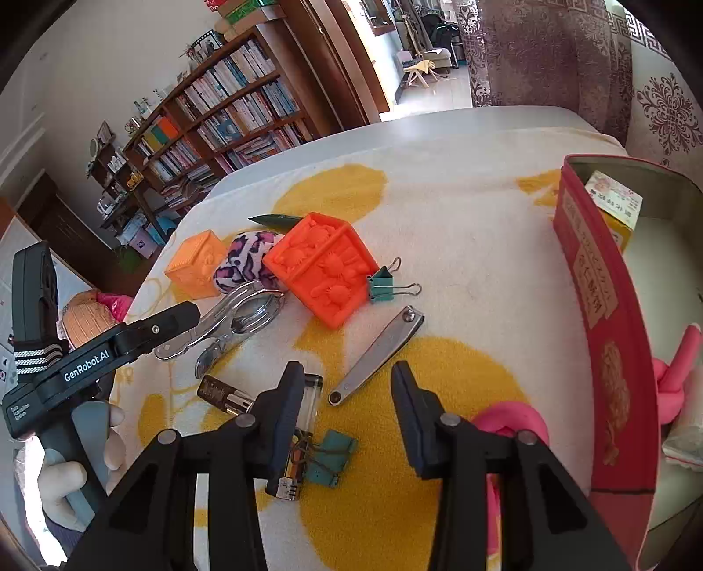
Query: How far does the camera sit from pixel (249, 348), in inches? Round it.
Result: The camera is 8 inches from pixel (249, 348).
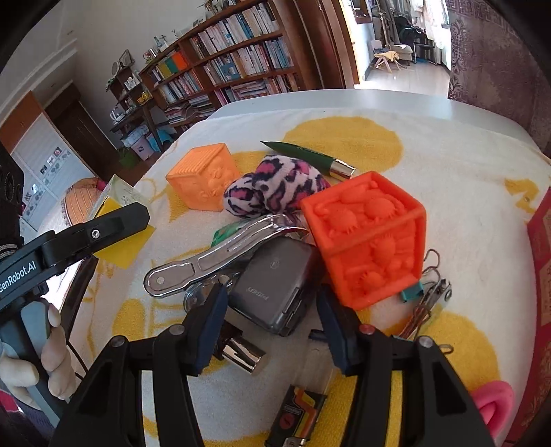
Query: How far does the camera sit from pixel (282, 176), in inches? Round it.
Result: The camera is 5 inches from pixel (282, 176).
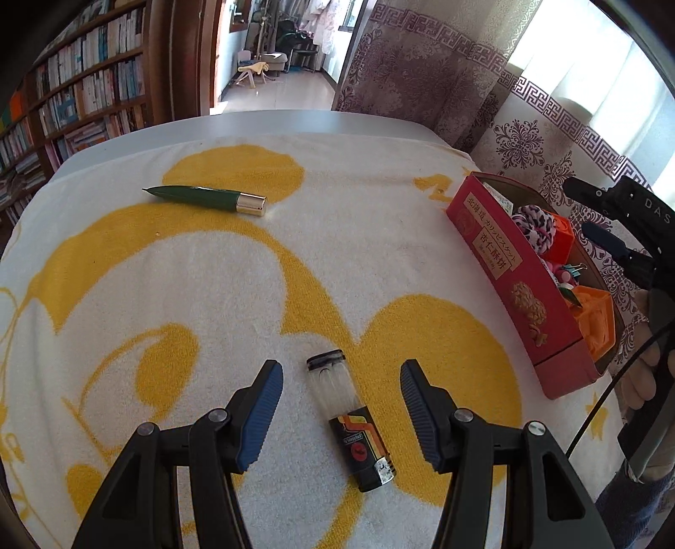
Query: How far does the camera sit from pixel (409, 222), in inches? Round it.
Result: The camera is 10 inches from pixel (409, 222).
